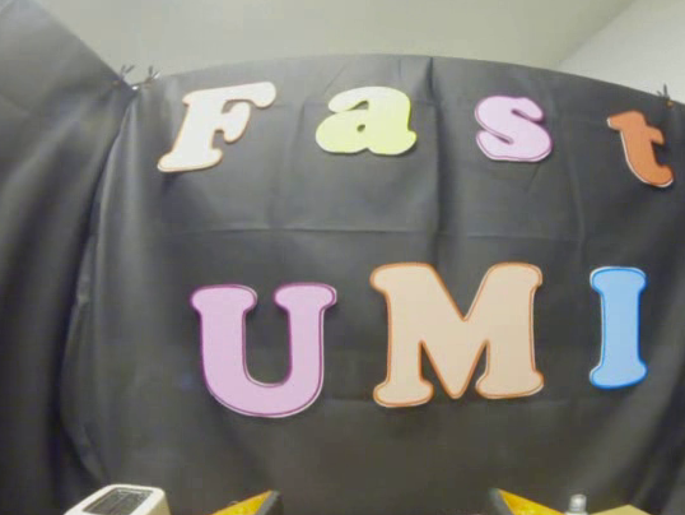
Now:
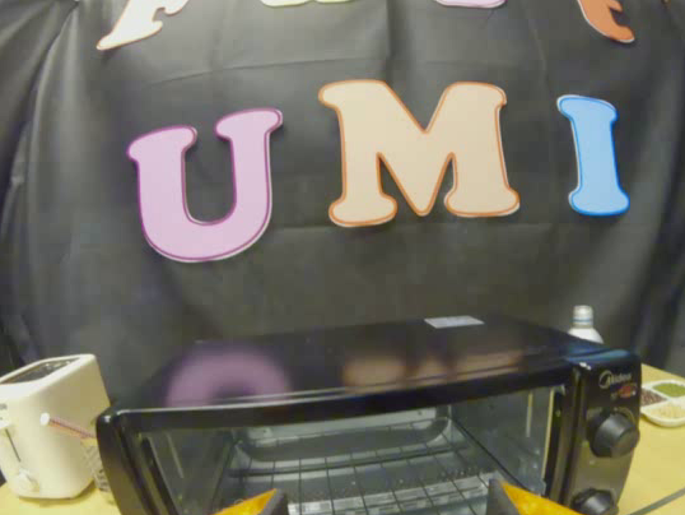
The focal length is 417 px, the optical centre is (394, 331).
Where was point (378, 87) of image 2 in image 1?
[425, 270]
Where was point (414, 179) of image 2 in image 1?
[450, 365]
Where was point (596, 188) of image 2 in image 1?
[617, 361]
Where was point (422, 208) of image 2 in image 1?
[455, 392]
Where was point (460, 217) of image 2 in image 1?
[488, 398]
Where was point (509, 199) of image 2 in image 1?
[535, 381]
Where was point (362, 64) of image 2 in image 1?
[411, 239]
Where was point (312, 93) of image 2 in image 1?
[364, 275]
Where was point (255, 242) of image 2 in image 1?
[306, 408]
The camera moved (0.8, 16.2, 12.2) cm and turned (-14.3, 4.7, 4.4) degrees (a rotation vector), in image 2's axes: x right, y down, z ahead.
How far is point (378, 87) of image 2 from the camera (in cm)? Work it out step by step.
Match in image 1: (425, 270)
Lens distortion: too large to triangulate
Estimated depth ≈ 63.8 cm
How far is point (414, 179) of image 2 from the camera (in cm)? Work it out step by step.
Match in image 1: (450, 365)
Lens distortion: too large to triangulate
Estimated depth ≈ 68.7 cm
